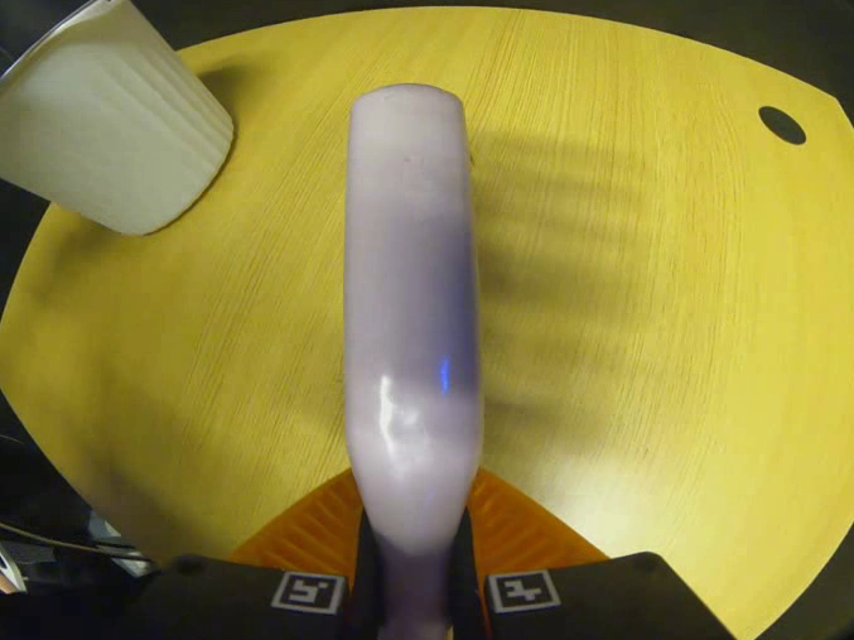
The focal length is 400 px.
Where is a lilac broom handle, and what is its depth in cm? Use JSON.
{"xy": [410, 316], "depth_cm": 9.4}
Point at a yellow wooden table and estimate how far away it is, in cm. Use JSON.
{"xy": [669, 355], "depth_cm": 14.0}
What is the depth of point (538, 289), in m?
0.161
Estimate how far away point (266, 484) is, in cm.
16.8
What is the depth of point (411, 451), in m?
0.089
